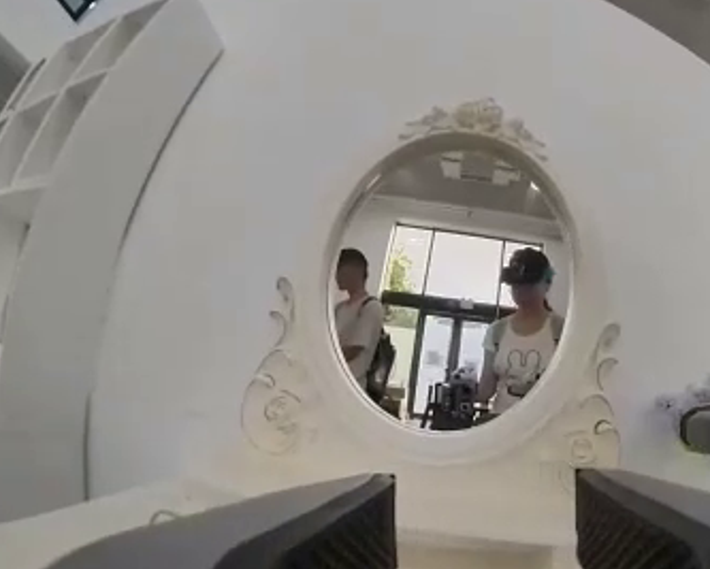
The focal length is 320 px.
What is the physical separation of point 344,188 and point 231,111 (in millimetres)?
478

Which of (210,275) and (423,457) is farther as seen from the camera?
(210,275)

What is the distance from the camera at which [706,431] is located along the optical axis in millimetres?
93

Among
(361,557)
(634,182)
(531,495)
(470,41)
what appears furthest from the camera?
(470,41)

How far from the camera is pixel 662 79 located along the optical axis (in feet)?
1.800

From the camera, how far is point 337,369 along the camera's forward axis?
555 millimetres

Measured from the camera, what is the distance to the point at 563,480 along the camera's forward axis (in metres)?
0.381

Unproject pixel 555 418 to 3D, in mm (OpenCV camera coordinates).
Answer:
(306, 221, 415)

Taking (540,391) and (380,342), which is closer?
(540,391)

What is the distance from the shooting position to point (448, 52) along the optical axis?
2.382 ft

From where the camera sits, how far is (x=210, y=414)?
61.1 cm

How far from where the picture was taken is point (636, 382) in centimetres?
38.9

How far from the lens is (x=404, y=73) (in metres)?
0.732

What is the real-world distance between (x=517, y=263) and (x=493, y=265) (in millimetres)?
47

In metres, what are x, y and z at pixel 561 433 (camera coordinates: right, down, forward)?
(0.314, 0.245, 0.405)

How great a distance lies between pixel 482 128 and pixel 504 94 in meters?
0.151

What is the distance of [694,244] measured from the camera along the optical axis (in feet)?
1.355

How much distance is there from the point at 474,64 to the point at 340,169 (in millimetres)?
438

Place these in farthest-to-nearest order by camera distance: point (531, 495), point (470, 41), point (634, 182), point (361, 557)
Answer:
point (470, 41), point (634, 182), point (531, 495), point (361, 557)

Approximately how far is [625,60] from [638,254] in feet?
2.148

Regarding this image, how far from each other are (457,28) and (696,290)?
0.922 m

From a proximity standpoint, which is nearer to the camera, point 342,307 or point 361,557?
point 361,557

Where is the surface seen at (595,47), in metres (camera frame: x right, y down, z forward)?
(0.610, -0.718, 0.632)
